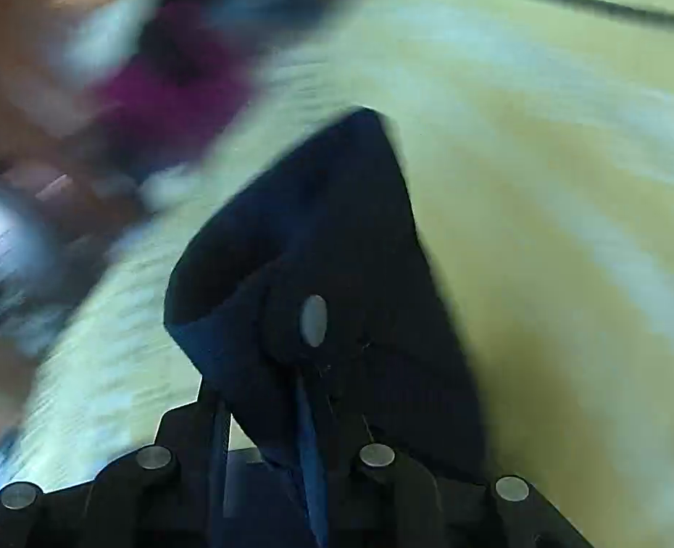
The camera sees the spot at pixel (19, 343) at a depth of 159.6 centimeters.
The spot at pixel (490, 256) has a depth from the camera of 29.6 centimeters.
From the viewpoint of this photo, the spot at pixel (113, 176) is 138.8 centimeters away.
